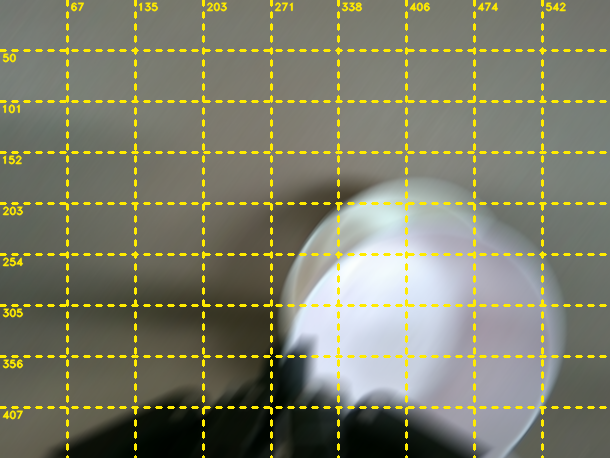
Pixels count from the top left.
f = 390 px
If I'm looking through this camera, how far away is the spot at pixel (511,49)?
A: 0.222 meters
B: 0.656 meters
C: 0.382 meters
A
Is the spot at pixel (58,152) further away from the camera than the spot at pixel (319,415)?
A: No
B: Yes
B
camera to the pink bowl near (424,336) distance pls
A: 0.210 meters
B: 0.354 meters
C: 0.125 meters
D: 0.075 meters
A
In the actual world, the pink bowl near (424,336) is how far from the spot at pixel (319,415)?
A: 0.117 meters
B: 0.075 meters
A
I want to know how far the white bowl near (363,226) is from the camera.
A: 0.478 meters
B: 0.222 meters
B
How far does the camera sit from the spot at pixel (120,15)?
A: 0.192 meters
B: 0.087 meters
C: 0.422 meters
A
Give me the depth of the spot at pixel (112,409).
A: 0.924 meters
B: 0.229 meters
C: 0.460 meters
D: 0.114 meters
B
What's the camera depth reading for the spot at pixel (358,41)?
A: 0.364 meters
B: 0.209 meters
B
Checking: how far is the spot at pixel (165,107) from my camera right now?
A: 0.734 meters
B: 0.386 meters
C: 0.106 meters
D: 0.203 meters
D
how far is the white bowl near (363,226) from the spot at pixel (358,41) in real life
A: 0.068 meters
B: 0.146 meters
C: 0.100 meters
C
